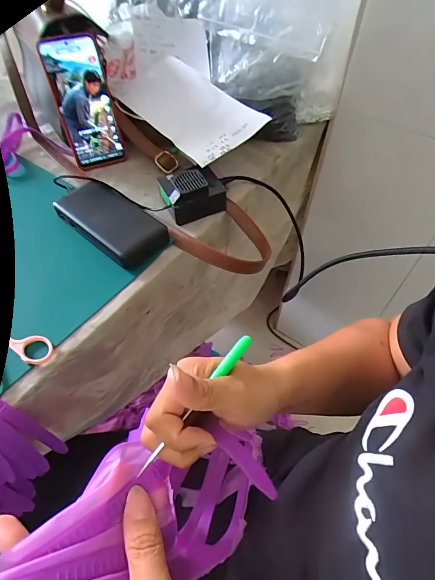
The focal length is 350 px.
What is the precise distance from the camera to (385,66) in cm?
53.4

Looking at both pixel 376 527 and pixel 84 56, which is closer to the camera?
pixel 376 527

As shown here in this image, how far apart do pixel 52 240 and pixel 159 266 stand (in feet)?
0.575

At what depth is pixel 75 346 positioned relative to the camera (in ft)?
1.186

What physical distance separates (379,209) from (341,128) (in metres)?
0.217

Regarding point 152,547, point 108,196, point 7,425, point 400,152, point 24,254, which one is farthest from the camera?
point 400,152

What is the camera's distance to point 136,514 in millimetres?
210

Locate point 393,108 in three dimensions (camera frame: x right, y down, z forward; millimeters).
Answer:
(288, -296, 577)

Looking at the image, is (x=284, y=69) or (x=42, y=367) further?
(x=284, y=69)

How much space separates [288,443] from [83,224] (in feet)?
1.229

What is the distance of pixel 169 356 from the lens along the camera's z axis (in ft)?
2.276

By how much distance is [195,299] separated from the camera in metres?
0.577

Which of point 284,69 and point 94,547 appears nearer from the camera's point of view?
point 94,547

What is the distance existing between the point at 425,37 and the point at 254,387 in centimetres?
54.0

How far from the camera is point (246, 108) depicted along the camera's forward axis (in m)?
0.520

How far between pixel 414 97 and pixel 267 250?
353mm

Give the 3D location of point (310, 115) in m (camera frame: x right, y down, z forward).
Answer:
(0.166, -0.311, 0.630)

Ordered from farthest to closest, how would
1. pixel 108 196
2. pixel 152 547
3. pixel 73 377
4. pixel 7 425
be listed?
pixel 108 196 → pixel 73 377 → pixel 7 425 → pixel 152 547

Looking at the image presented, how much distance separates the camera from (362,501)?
0.213 meters

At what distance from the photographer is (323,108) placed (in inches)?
24.69

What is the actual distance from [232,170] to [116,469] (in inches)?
17.84

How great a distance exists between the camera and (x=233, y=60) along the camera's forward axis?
1.795ft

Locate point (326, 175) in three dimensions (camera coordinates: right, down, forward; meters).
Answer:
(0.217, -0.226, 0.702)
